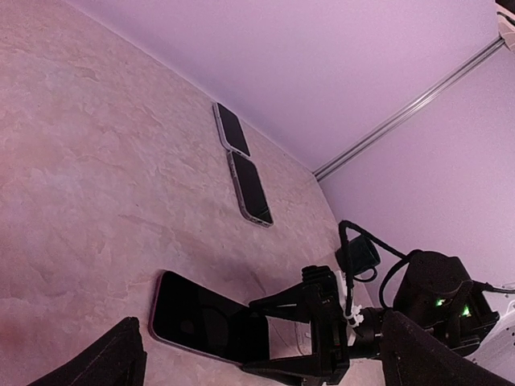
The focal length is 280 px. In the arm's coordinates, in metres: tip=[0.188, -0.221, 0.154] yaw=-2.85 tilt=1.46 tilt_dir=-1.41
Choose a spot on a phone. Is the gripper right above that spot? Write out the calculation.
Phone: pixel (254, 209)
Going straight down, the gripper lands at: (103, 378)
Offset right in the image ≈ 0.144 m
Offset up in the image ≈ 0.315 m
Image right, in the arm's axes = (cos(yaw), sin(yaw)) = (cos(-2.85), sin(-2.85)) = (-0.958, -0.287)
Image up, in the arm's axes = (-sin(yaw), cos(yaw)) = (0.287, -0.958)
Move = offset right × image right + offset up × image up = 0.144 × (-0.958, -0.287) + 0.315 × (0.287, -0.958) = (-0.048, -0.343) m
New position = tip + move = (0.188, -0.221) + (-0.048, -0.343) = (0.140, -0.564) m
Distance to move = √((-0.048)² + (-0.343)²) = 0.346 m
Lined up (within 0.02 m)? 0.346 ≥ 0.02, so no
